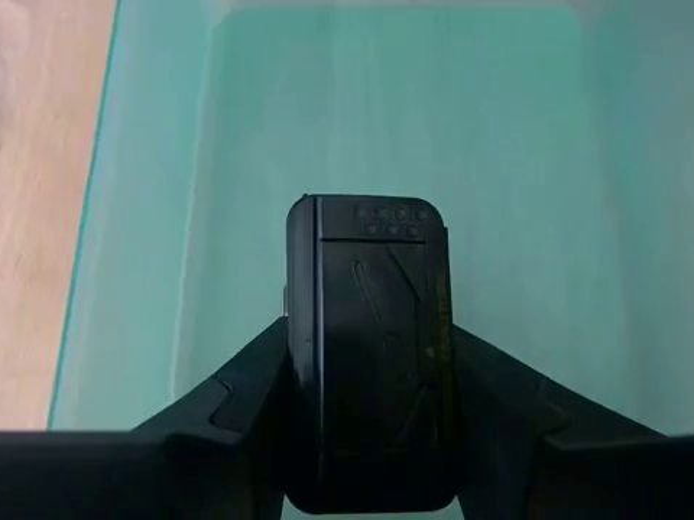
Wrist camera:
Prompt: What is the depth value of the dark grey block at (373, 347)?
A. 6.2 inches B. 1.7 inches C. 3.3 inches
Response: C

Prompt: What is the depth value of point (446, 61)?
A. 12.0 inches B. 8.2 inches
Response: B

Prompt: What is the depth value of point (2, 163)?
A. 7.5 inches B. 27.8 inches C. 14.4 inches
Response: A

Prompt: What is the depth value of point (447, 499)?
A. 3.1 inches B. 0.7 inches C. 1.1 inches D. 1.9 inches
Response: A

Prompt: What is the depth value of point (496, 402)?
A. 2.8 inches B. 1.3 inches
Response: A

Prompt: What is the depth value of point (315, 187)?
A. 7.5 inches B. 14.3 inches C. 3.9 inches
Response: A

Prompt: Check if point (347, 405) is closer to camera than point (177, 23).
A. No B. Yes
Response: B

